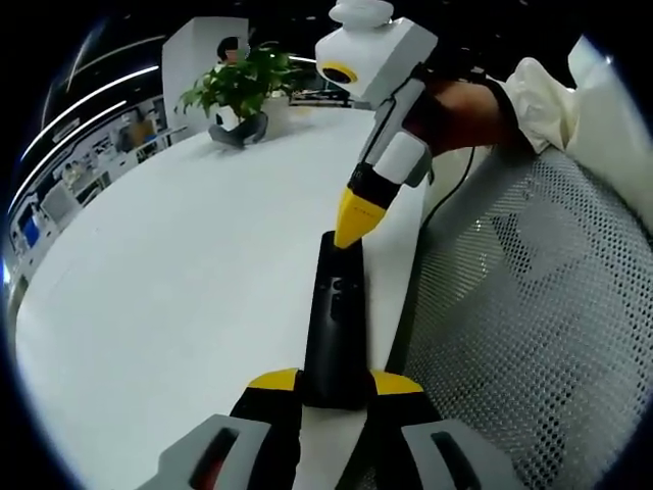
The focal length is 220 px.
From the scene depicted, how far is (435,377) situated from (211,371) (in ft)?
0.508

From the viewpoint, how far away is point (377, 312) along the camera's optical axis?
16.0 cm

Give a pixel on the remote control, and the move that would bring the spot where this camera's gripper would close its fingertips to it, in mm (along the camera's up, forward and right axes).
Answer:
(334,326), offset (12, 0, 1)

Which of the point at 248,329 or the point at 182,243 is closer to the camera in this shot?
the point at 248,329

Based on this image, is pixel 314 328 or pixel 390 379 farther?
pixel 314 328

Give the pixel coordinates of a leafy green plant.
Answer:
(240,87)

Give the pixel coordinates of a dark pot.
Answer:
[240,128]

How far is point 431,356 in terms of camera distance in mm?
130

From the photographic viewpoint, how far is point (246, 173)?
13.40 inches

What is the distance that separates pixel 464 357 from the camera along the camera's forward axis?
0.108 meters

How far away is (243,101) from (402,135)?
0.601 m

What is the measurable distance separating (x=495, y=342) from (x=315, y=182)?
298 millimetres

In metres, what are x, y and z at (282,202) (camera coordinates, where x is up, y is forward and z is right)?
(0.077, 0.267, -0.071)

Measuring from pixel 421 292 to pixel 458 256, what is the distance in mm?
45

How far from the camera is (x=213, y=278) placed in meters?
0.178

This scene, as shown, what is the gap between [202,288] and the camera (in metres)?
0.169

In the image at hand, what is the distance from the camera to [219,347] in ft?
0.437

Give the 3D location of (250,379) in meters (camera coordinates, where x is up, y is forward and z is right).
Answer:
(-0.078, 0.120, -0.058)

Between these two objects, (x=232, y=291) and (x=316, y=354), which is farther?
(x=232, y=291)

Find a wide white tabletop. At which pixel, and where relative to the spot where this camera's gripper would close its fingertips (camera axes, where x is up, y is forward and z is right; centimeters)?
[184, 266], offset (4.5, 6.1, -15.8)

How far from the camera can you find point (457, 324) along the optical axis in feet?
0.418
